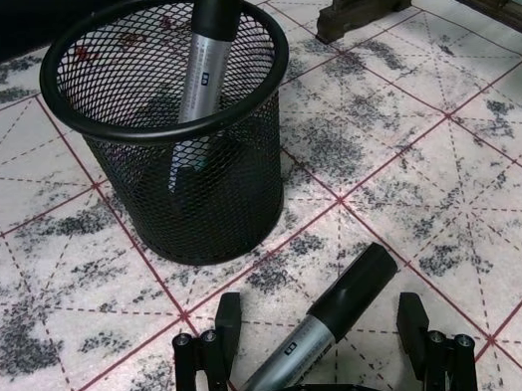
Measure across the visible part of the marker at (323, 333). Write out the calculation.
Real span: about 1.6 cm
Opposite edges: (305, 317), (334, 343)
Span in pixels = sqrt((334 - 305)^2 + (343 - 317)^2) = 39 px
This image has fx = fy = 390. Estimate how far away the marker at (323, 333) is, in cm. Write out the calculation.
Distance from the camera = focal length * real span / span in pixels = 390 * 1.6 / 39 = 16.0 cm
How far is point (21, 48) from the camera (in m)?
0.301
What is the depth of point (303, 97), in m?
0.272
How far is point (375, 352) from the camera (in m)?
0.172
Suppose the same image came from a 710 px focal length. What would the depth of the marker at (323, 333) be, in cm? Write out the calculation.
Distance from the camera = focal length * real span / span in pixels = 710 * 1.6 / 39 = 29.1 cm
